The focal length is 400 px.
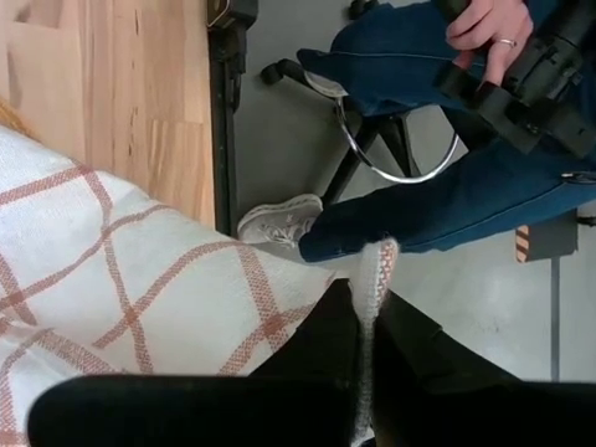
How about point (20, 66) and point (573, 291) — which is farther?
point (573, 291)

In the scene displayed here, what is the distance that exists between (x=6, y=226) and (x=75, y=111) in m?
0.10

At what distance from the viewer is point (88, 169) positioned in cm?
27.9

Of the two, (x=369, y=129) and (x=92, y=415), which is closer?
(x=92, y=415)

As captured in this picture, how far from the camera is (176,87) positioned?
0.33 meters

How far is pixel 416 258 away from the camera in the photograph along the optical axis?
1.38 m

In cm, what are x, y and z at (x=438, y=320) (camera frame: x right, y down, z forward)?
(51.2, 35.4, 144.1)

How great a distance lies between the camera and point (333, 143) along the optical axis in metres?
1.23

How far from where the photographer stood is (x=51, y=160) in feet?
0.88

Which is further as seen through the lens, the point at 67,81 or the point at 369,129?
the point at 369,129

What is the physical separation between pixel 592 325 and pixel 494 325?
2.617 ft

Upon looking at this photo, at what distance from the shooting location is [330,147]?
1225mm

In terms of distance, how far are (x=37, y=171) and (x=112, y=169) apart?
5.3 centimetres

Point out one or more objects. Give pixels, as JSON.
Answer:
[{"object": "towel", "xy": [92, 273]}, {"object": "seated person", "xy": [438, 186]}]

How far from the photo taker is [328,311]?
82 mm

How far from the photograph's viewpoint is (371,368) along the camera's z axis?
83 millimetres

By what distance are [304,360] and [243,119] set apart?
42.61 inches

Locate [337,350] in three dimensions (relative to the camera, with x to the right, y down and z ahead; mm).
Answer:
(6, 21, 65)
